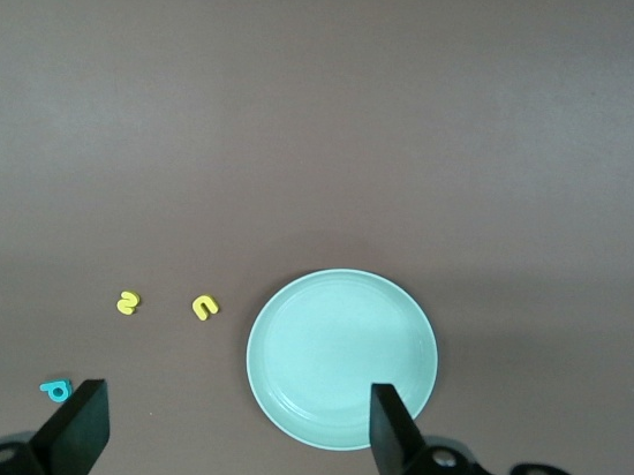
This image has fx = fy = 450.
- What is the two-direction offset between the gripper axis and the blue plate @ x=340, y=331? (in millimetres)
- 87 mm to the right and 85 mm down.
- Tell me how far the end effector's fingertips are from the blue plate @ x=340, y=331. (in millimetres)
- About 330 mm.
